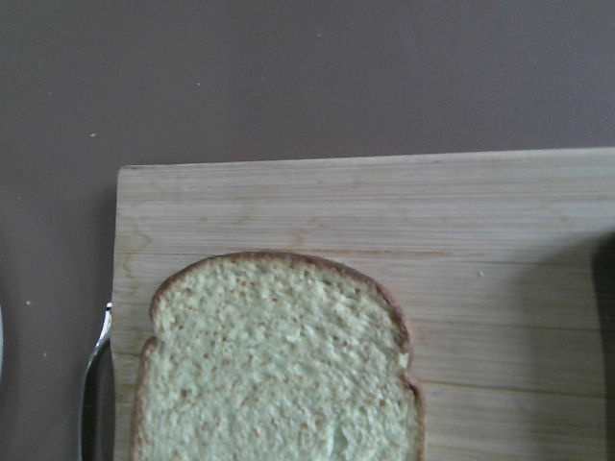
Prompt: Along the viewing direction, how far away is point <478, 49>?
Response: Its depth is about 18.8cm.

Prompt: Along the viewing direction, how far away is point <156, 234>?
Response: Its depth is about 20.3cm.

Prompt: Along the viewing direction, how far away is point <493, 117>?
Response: Its depth is about 18.4cm.

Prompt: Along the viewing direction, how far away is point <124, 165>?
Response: Its depth is about 22.8cm.

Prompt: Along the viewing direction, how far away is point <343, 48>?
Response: Its depth is about 20.3cm.

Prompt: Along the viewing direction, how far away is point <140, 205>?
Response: Its depth is about 20.6cm.

